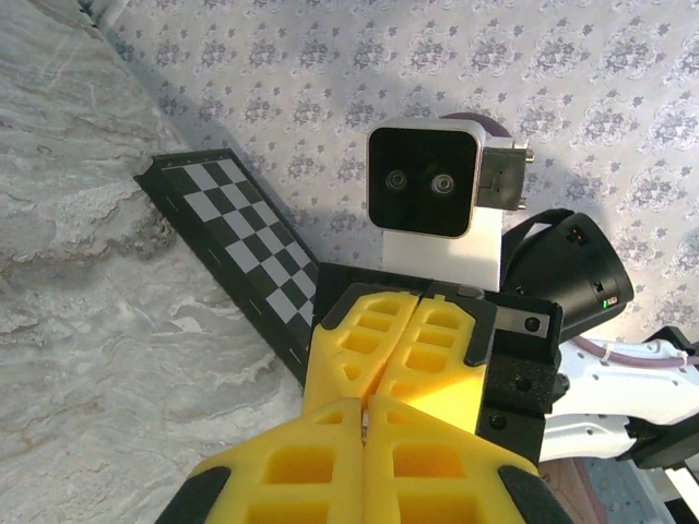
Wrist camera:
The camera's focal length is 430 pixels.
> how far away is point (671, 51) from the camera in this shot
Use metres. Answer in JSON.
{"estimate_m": 0.545}
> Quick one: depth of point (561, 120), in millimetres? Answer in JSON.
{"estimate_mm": 597}
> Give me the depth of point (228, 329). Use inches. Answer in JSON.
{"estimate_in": 19.9}
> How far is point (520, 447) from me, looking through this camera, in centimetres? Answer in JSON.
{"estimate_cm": 16.1}
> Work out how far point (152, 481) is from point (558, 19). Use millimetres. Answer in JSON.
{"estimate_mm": 700}
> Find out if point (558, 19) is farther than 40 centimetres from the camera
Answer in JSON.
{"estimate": true}
